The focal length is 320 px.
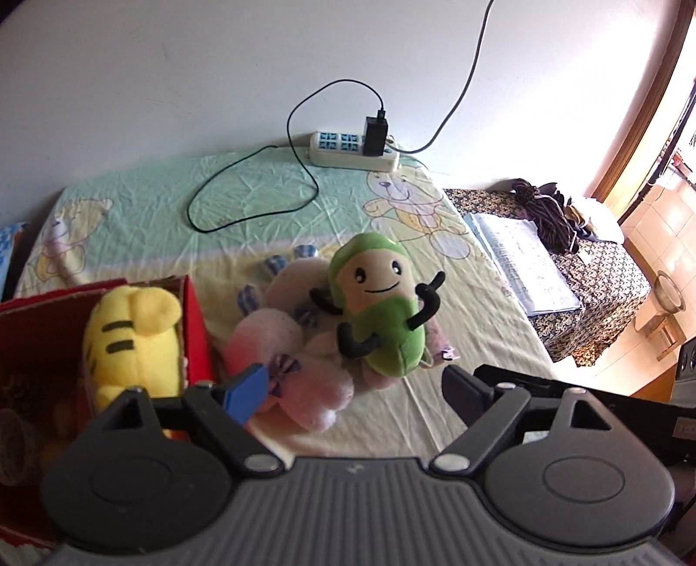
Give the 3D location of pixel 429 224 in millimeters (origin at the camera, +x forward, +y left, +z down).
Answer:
(502, -113, -104)

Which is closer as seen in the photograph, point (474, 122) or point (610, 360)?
point (474, 122)

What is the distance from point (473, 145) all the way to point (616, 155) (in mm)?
740

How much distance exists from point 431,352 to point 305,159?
43.9 centimetres

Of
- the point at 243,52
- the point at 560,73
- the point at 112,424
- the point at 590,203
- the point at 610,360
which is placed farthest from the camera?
the point at 610,360

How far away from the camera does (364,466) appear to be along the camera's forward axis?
0.059m

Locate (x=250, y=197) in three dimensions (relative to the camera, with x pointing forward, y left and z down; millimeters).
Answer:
(473, 168, -142)

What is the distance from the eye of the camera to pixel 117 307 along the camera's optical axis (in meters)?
0.149

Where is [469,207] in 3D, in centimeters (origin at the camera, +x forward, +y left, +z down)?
(77.8, -28.3, -20.8)

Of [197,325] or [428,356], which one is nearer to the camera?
[197,325]

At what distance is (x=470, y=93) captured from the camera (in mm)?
597

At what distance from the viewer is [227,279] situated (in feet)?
1.215

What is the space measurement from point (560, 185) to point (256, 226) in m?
1.020

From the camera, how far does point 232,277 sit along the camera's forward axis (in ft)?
1.229

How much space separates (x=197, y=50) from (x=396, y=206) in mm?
441

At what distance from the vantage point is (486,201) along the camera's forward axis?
2.673 ft

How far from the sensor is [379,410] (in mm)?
304

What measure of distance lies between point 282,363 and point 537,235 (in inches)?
29.93

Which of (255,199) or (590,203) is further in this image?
(590,203)

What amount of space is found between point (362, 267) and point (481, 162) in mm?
680

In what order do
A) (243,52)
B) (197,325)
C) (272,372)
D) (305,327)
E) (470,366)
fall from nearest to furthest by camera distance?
(197,325), (272,372), (305,327), (470,366), (243,52)

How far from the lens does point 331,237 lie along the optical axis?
0.444 metres

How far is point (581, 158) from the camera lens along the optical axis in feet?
2.795
